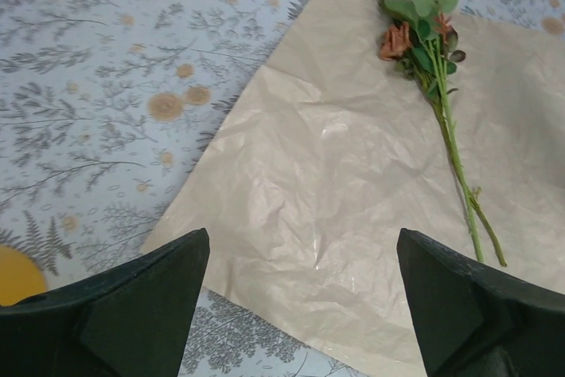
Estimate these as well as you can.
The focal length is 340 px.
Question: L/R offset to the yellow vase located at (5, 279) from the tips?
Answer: 0.242 m left

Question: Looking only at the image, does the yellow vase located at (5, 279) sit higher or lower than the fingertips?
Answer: Lower

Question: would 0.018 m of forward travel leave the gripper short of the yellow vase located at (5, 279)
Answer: Yes

